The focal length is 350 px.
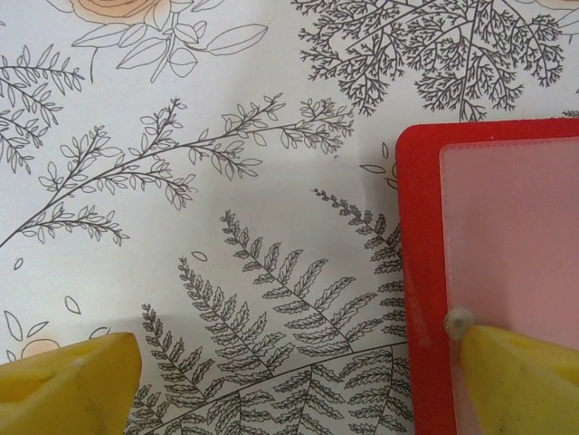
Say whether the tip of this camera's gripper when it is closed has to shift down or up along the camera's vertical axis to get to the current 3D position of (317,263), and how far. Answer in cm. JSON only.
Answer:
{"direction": "up", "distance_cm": 2.1}

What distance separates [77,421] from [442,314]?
8.9 cm

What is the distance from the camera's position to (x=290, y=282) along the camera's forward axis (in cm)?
10.7

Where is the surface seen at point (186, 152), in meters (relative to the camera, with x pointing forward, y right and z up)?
(0.111, -0.033, 0.021)

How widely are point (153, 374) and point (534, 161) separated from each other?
129 millimetres

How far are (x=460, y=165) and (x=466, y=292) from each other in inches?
1.42

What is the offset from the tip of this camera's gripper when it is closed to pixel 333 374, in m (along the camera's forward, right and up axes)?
(0.011, 0.010, -0.012)

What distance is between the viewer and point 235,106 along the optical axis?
0.11 metres

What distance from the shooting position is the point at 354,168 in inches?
4.29

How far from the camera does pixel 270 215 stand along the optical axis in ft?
0.36

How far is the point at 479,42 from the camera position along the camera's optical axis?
0.11 m

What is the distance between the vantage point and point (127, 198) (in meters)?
0.11

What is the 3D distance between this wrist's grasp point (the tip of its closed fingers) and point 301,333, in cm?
1.2

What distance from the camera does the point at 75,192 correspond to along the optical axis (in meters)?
0.11

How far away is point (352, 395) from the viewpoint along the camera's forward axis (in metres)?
0.10

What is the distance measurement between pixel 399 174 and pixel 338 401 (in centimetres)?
6.9

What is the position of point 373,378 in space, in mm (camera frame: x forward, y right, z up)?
(104, 24, -47)

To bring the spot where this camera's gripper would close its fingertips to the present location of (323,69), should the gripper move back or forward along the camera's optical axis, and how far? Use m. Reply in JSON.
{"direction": "forward", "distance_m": 0.018}

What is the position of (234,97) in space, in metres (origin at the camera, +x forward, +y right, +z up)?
(0.112, -0.018, 0.038)

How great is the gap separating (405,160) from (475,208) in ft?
0.08

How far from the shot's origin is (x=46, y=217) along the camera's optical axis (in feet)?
0.36

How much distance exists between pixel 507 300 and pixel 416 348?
3.0 cm
